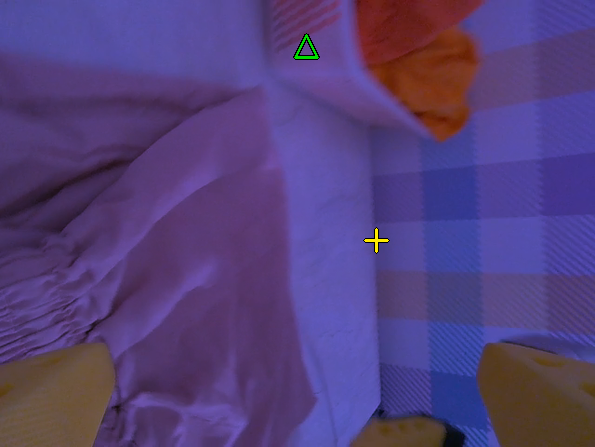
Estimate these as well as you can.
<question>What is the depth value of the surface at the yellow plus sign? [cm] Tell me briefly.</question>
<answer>68 cm, roughly.</answer>
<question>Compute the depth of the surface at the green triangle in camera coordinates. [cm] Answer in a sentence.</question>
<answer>The depth is 33 cm.</answer>
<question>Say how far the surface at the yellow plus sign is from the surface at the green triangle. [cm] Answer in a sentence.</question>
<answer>My estimate is 43 cm.</answer>
